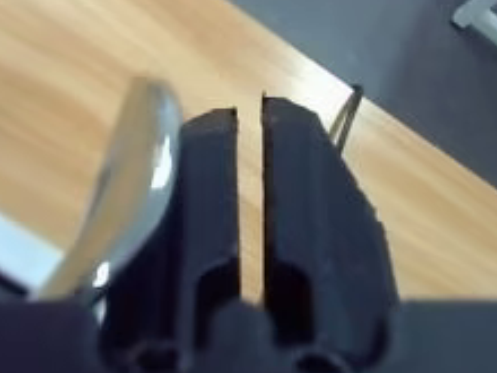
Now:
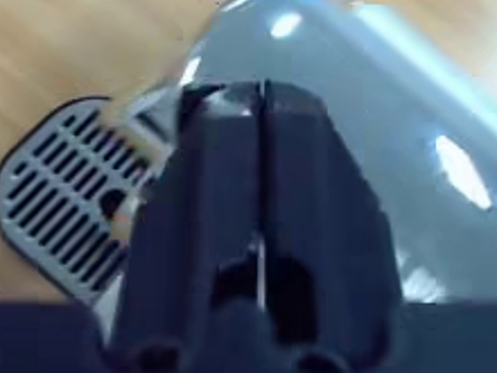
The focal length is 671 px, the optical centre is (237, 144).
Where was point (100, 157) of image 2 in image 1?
out of view
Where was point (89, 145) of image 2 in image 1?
out of view
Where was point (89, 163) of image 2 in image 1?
out of view
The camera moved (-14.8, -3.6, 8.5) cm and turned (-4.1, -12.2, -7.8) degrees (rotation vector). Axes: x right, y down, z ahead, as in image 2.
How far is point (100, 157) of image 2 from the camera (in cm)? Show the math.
Match in image 1: out of view, so can't triangulate
Estimated depth ≈ 30.0 cm
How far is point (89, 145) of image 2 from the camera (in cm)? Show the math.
Match in image 1: out of view, so can't triangulate
Estimated depth ≈ 30.1 cm
